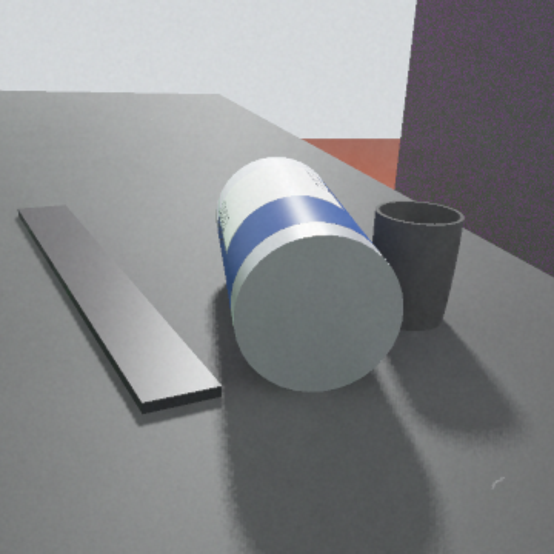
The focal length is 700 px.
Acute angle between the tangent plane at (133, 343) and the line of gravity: 90°
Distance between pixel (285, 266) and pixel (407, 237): 8.3 cm
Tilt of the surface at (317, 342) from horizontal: 90°
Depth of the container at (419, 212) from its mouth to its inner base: 4.9 cm
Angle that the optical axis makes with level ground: 21°
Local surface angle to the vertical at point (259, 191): 60°
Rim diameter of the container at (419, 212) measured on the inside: 3.8 cm
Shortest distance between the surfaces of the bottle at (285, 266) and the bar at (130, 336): 1.3 cm
